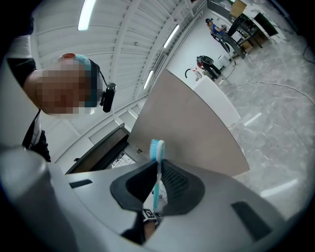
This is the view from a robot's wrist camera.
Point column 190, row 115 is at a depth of 0.16 meters.
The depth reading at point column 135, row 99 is 4.73 meters.
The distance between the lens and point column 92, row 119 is 2.71 meters.
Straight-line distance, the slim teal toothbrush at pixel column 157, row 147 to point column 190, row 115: 0.11 meters.
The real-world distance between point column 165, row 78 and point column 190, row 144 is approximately 0.18 meters.
